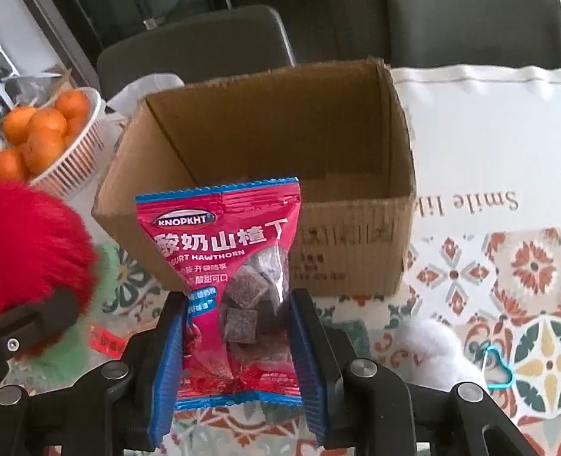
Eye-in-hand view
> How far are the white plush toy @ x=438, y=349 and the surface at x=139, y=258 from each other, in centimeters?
25.8 cm
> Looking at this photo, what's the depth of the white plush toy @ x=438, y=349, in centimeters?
24.8 cm
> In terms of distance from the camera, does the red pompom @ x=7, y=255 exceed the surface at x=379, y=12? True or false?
false
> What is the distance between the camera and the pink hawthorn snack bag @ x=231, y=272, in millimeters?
108 mm
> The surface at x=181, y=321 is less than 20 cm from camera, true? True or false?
true
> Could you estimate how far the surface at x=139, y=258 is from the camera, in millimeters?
300 mm
